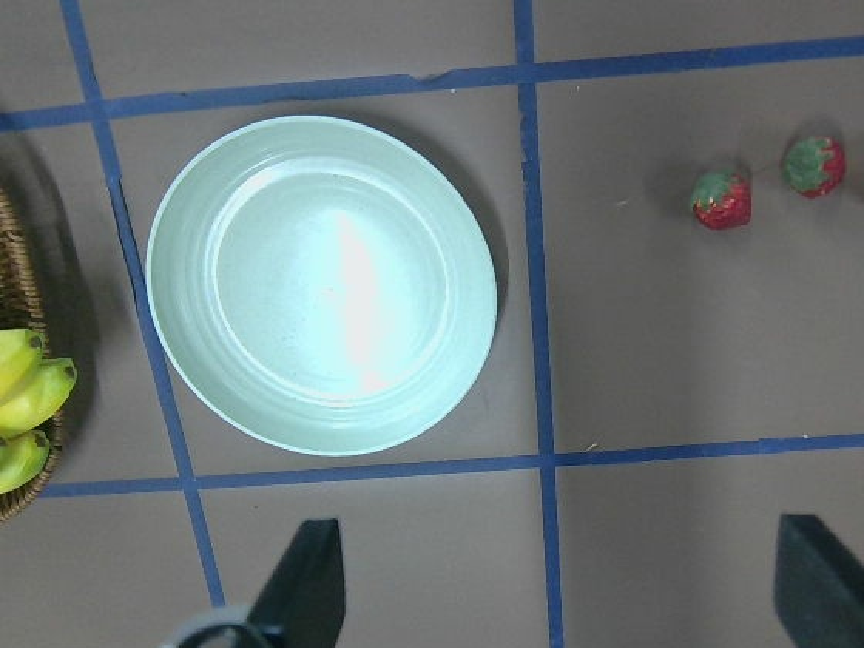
What's the end-effector-frame vertical offset between the gripper's line and the mint-green plate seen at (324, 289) in mm? -> Up: 22 mm
Is the mint-green plate still farther away than 570 mm along the line the tool tip is pointing? Write 1 for yes and 0 for no. -> 0
left or right of the gripper, the mint-green plate? -> Left
